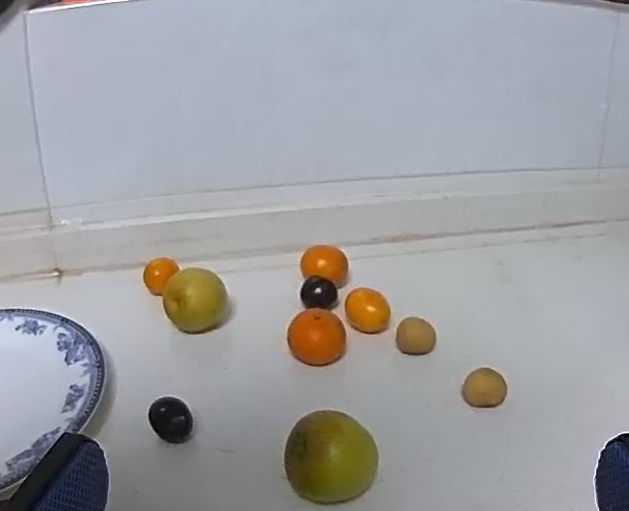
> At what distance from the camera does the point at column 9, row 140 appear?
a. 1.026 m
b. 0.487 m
b.
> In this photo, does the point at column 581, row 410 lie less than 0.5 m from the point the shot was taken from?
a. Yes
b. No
a.
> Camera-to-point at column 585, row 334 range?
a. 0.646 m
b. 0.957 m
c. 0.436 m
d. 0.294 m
c.
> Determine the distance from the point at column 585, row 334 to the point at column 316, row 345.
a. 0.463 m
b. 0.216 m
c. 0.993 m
b.
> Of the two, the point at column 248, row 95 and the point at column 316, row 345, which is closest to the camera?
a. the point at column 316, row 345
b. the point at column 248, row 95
a.
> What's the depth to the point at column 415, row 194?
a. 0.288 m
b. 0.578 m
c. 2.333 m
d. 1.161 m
b.
